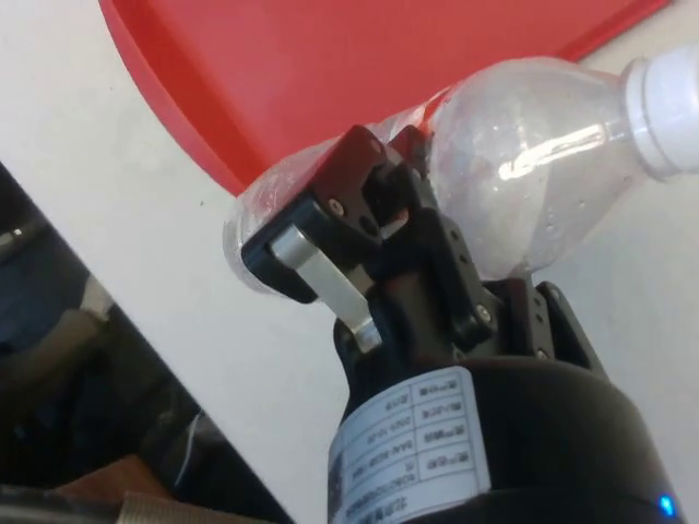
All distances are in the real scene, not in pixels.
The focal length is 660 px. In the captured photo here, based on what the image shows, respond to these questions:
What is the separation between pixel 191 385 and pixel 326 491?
17.3 cm

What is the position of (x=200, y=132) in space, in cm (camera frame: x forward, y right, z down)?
(50.1, -11.4, -10.6)

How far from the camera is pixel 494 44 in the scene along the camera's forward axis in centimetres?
42.0

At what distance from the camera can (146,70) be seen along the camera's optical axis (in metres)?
0.491

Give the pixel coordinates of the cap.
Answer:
(666,98)

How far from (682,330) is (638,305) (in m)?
0.034

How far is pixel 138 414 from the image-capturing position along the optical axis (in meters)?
1.966

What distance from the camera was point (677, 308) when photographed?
45.9 centimetres

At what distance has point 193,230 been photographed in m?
0.582

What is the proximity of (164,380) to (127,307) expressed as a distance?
1252mm

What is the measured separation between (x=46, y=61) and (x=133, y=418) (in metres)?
1.602

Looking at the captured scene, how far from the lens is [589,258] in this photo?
46.5 centimetres

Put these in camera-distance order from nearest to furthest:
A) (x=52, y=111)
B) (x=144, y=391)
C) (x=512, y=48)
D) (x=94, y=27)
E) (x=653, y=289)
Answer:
(x=512, y=48), (x=653, y=289), (x=94, y=27), (x=52, y=111), (x=144, y=391)

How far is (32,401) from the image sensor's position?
1699 mm

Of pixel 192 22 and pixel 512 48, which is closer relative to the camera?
pixel 512 48

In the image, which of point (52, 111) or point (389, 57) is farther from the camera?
point (52, 111)

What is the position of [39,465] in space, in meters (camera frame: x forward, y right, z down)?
(1.952, -0.907, 0.559)

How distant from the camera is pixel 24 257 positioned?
1.950m
